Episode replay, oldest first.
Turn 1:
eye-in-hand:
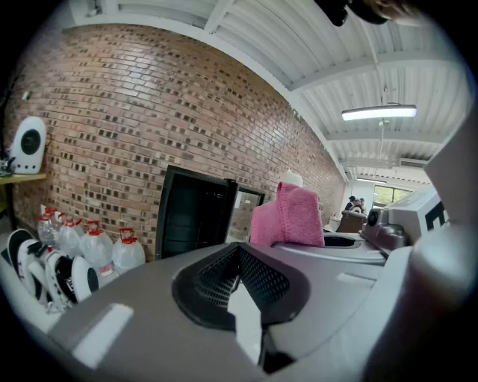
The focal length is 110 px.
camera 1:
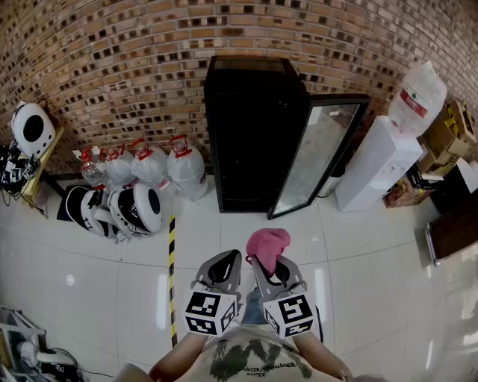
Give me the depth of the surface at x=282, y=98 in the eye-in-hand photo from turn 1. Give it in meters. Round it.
1.30 metres
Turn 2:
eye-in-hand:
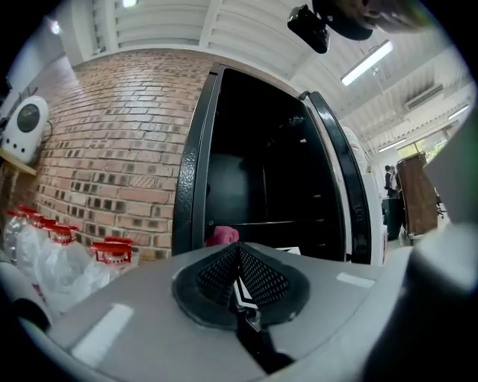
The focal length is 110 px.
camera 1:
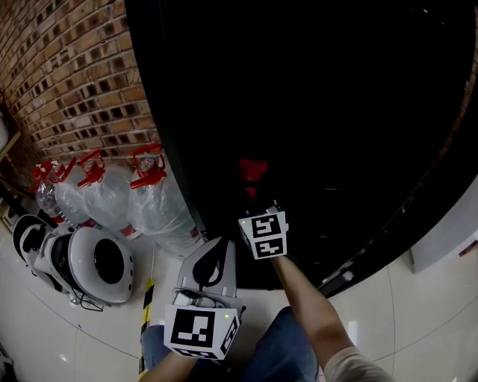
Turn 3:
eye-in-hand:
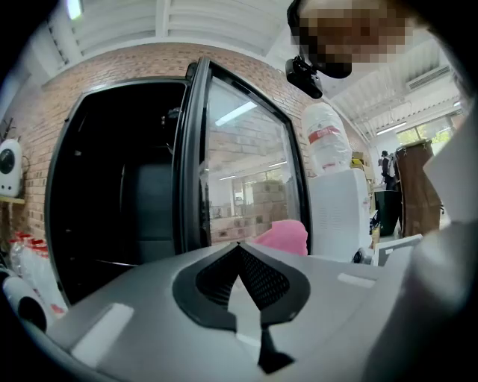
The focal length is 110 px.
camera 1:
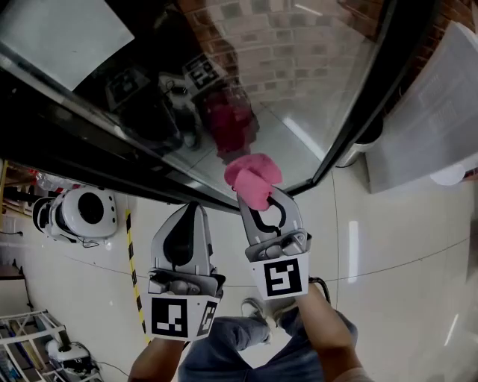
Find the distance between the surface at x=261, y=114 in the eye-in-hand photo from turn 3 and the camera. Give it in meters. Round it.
0.28 metres
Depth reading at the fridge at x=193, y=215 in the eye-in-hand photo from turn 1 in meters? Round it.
0.89 metres
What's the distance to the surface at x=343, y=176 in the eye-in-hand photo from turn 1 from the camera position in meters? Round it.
3.63 metres
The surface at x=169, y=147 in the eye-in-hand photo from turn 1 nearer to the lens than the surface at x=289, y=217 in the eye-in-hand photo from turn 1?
no
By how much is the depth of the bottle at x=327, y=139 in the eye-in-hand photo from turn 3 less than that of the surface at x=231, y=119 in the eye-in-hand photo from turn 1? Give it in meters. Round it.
0.49 metres
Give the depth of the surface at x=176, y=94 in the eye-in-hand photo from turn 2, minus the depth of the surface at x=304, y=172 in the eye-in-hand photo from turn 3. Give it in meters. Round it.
0.21 metres
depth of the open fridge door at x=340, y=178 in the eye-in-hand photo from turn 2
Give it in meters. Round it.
0.25 metres
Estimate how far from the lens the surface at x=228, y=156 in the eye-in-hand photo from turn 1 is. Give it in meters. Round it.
1.04 metres
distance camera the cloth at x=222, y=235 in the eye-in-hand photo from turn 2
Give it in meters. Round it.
0.24 metres
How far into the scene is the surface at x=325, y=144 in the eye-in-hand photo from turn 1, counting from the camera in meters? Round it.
2.21 metres
